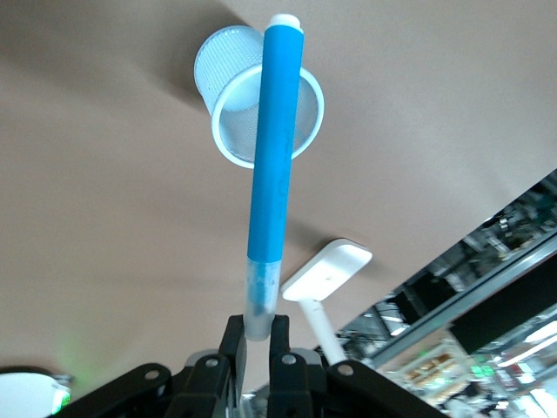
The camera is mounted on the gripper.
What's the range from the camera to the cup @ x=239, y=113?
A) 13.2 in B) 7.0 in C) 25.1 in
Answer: A
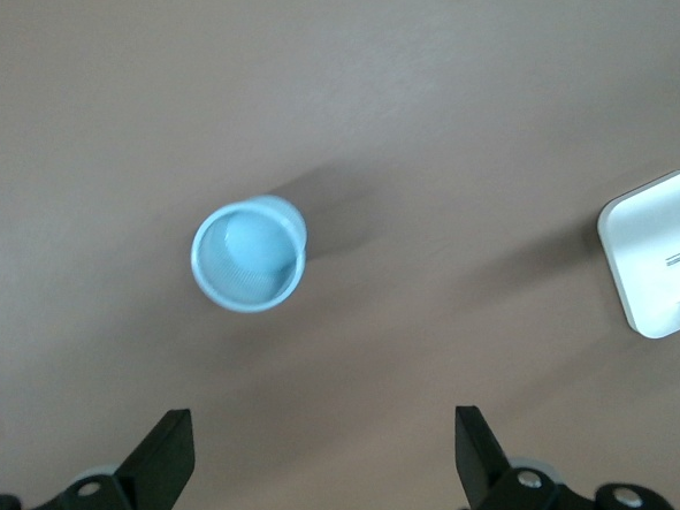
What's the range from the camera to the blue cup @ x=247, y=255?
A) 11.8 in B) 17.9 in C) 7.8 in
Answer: B
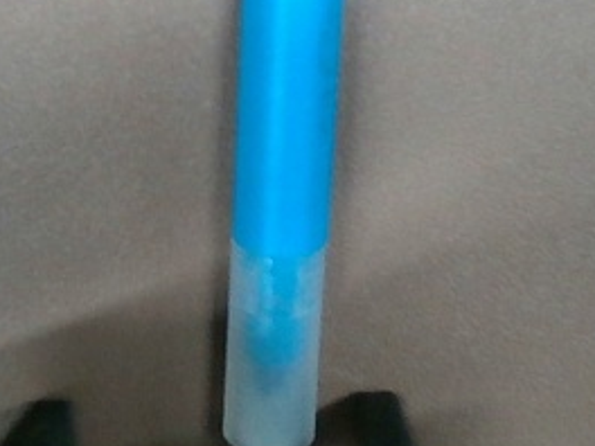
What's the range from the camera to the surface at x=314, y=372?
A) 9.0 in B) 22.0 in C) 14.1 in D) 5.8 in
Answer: D
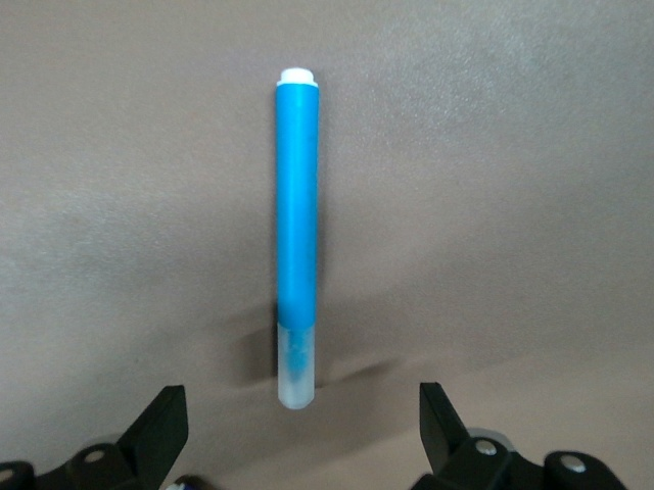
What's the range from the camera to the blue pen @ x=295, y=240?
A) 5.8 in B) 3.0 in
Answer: A
